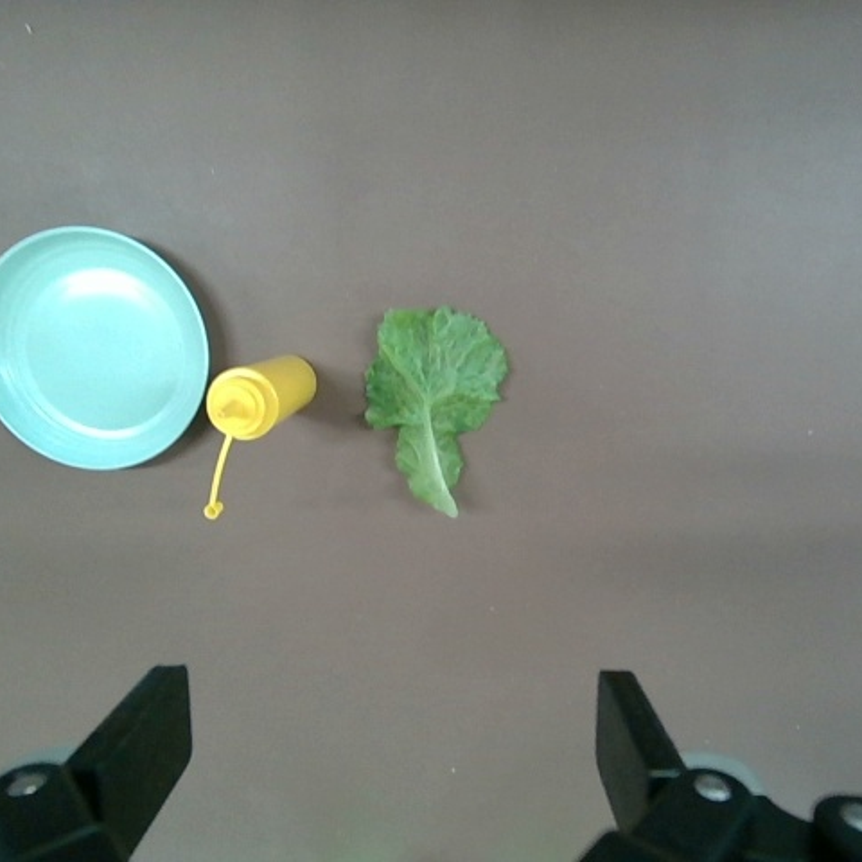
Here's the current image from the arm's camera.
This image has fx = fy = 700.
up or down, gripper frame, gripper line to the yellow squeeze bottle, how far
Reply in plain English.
Go 51 millimetres up.

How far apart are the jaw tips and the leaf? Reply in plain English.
I estimate 419 millimetres.

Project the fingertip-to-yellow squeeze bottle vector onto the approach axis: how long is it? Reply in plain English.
About 289 millimetres.

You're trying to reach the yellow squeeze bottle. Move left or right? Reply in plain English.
Easy: left.

